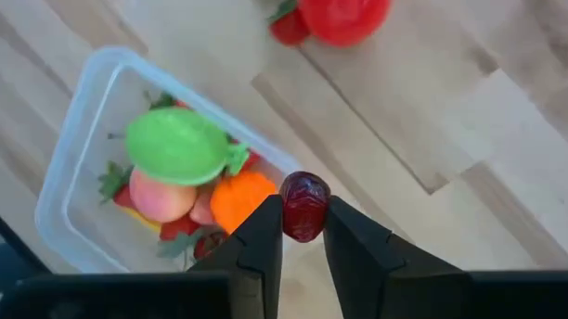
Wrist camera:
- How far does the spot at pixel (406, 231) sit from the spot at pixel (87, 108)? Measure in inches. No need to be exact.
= 10
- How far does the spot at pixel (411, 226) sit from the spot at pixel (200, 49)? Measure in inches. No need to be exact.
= 9
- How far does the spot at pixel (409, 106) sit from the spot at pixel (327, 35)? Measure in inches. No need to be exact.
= 3
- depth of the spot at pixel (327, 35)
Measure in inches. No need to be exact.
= 7
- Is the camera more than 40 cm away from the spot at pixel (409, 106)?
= Nope
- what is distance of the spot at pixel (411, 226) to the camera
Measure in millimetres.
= 234
